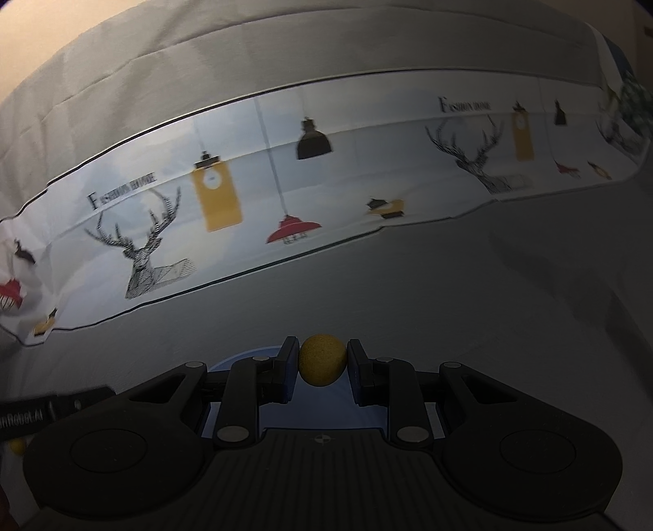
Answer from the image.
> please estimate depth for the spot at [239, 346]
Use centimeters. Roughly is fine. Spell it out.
thirty-one centimetres
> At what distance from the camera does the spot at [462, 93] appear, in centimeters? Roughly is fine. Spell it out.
forty-five centimetres
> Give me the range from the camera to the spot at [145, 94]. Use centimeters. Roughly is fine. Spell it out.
thirty-five centimetres
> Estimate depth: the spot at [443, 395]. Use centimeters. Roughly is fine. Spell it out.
nine centimetres
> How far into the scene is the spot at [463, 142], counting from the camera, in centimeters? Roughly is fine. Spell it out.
forty-nine centimetres
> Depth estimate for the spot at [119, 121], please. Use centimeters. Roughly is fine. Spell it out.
thirty-six centimetres
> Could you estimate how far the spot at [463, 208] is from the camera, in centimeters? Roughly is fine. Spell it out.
forty-three centimetres
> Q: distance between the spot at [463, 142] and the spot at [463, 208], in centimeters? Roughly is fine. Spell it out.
seventeen centimetres
